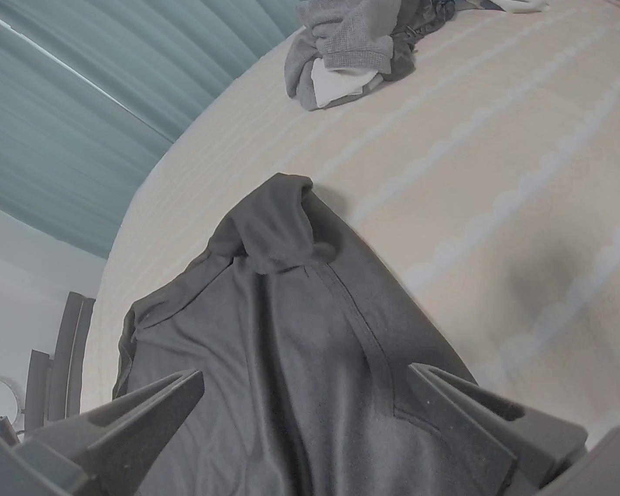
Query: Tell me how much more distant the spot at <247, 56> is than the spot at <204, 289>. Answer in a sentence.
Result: Relative to the spot at <204, 289>, the spot at <247, 56> is further back by 82.4 cm.
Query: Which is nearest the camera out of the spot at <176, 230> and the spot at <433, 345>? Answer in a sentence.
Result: Measured from the camera, the closer of the spot at <176, 230> and the spot at <433, 345> is the spot at <433, 345>.
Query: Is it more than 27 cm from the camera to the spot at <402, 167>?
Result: No
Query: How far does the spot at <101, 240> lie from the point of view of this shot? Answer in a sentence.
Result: The range from the camera to the spot at <101, 240> is 171.4 cm.
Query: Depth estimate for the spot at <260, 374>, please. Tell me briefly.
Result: The camera depth at the spot at <260, 374> is 16.6 cm.
